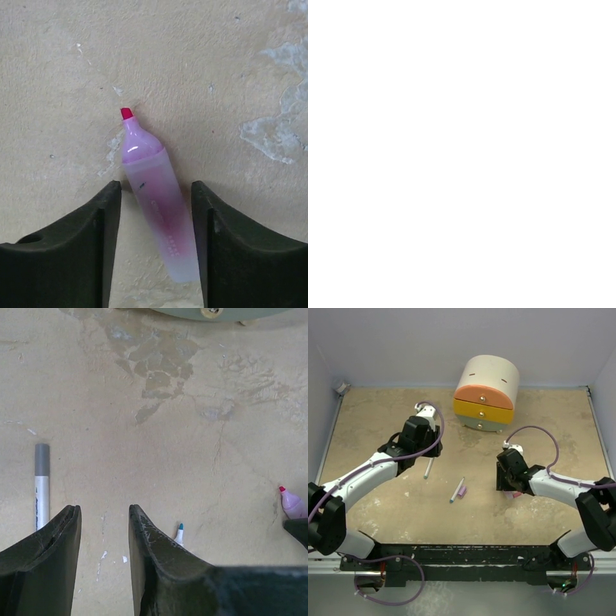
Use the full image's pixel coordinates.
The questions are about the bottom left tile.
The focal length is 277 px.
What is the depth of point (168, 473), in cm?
29.4
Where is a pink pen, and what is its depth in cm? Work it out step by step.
Pixel: (294, 504)
Edge pixels: (283, 509), (300, 498)
Apparent size = sqrt((300 - 283)**2 + (509 - 498)**2) = 20 px
True size ~ 2.3 cm
Depth = focal length * true size / apparent size = 277 * 2.3 / 20 = 31.9 cm
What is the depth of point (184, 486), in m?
0.298
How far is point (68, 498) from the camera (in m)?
0.271
